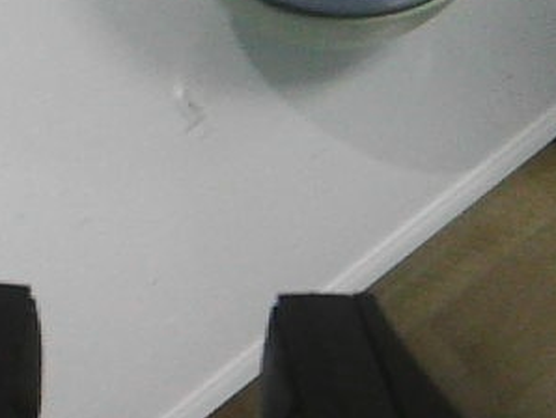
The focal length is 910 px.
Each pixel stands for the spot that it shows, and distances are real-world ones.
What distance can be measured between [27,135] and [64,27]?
0.181ft

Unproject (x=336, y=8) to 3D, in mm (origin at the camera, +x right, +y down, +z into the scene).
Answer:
(21, -73, 333)

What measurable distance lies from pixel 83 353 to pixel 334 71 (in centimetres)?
15.9

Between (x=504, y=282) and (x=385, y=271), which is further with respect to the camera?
(x=504, y=282)

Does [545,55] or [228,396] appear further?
[545,55]

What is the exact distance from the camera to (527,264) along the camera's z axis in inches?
48.08

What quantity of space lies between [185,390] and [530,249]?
958 mm

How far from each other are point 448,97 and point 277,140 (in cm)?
7.6

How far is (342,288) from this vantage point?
0.359 meters

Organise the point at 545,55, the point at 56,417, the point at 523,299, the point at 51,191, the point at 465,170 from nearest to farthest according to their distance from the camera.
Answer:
the point at 56,417
the point at 51,191
the point at 465,170
the point at 545,55
the point at 523,299

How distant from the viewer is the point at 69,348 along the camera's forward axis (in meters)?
0.339

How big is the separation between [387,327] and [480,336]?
1.103 m

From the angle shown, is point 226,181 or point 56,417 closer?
point 56,417

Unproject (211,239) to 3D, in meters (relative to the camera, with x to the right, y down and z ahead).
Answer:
(-0.026, 0.012, 0.361)

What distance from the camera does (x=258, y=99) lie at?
0.387 metres

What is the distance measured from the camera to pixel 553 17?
419 millimetres

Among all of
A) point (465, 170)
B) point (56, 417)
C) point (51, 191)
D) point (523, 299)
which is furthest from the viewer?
point (523, 299)

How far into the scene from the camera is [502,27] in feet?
1.360

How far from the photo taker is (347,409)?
0.305 ft

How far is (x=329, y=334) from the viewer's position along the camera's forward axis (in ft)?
0.347

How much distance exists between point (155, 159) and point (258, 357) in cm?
8.9

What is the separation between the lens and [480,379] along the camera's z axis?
115.9 centimetres

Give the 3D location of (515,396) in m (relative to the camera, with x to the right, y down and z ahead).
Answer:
(0.277, 0.219, 1.156)
